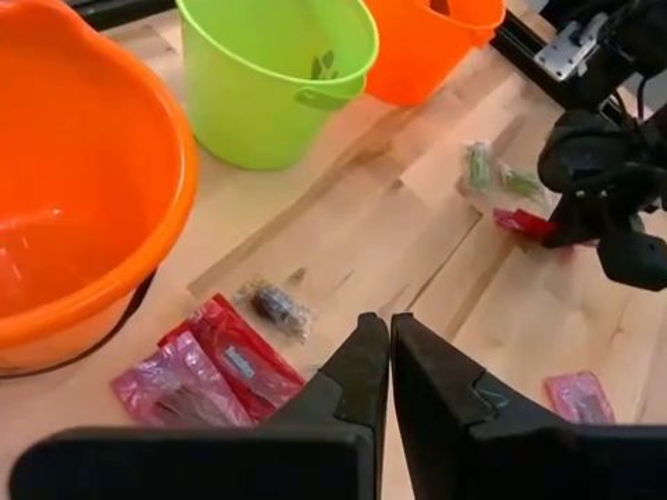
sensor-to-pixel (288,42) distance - 0.403 m
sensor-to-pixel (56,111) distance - 0.247 m
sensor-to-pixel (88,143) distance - 0.258 m
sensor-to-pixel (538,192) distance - 0.501 m
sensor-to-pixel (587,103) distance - 0.601 m
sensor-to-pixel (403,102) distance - 0.488 m
